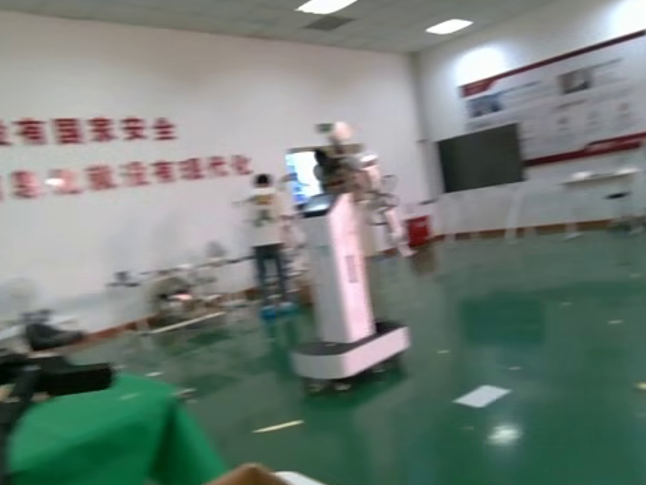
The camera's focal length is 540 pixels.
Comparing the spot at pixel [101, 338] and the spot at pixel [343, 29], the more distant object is the spot at pixel [343, 29].
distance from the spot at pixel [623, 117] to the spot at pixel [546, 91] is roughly 107cm
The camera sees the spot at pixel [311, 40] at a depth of 741cm.
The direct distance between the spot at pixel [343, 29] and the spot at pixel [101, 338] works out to 479cm.
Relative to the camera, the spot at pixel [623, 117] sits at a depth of 635cm.
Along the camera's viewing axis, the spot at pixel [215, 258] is 640cm out.
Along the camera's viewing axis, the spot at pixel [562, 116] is 689cm out.
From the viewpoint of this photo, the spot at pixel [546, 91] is 700cm away.
